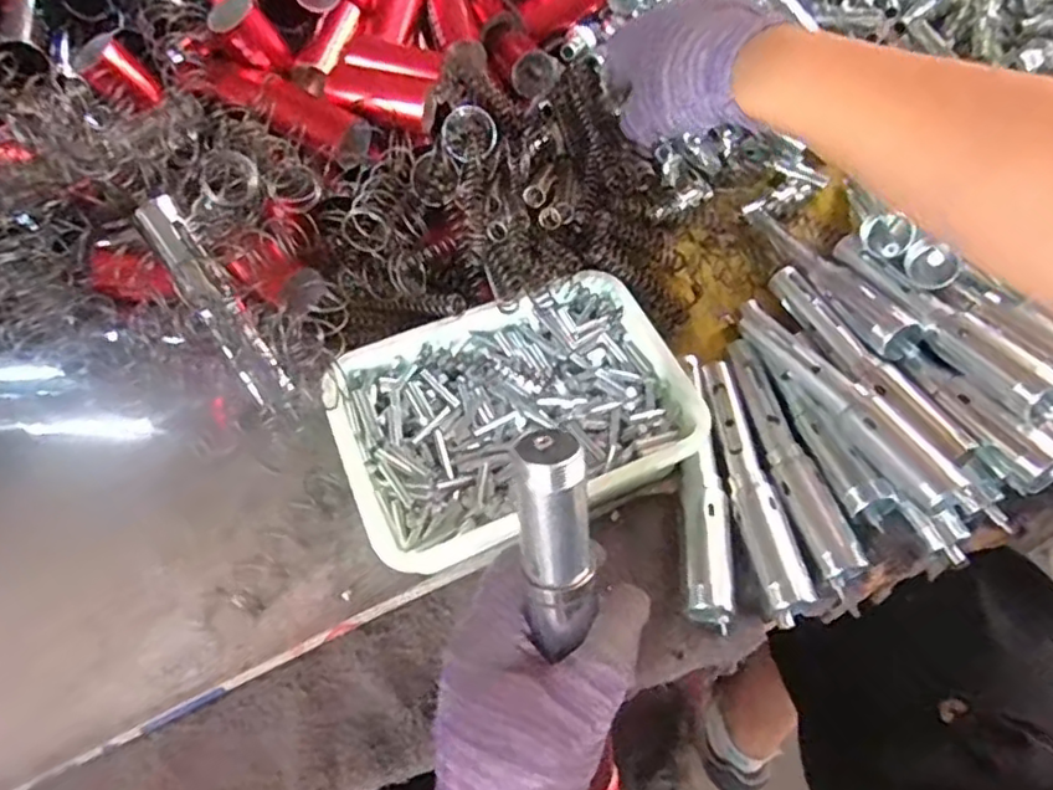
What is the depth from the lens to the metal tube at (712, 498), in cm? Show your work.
Edges: (695, 358), (706, 623)
True size across the view ~ 13.6 cm
Apparent size = sqrt((706 - 695)**2 + (623 - 358)**2) = 265 px
Focal length ~ 740 px
Distance = focal length * true size / apparent size = 740 * 13.6 / 265 = 38.0 cm
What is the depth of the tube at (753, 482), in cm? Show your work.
Edges: (707, 363), (793, 625)
True size across the view ~ 14.1 cm
Apparent size = sqrt((793 - 707)**2 + (625 - 363)**2) = 276 px
Distance = focal length * true size / apparent size = 740 * 14.1 / 276 = 37.8 cm
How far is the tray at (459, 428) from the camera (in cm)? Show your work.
Edges: (350, 491), (675, 355)
True size across the view ~ 18.3 cm
Apparent size = sqrt((675 - 350)**2 + (491 - 355)**2) = 352 px
Distance = focal length * true size / apparent size = 740 * 18.3 / 352 = 38.5 cm
